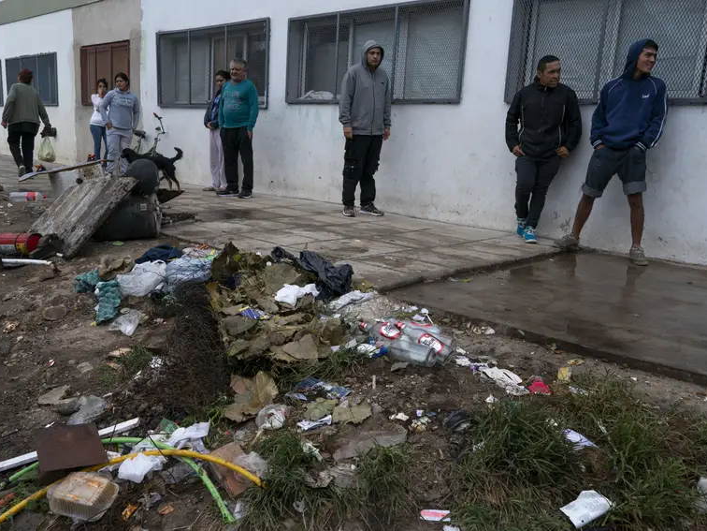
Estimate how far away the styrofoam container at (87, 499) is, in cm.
218.4
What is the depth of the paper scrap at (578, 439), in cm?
228.3
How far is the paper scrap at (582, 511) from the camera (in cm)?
200.6
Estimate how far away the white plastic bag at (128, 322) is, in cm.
367.8
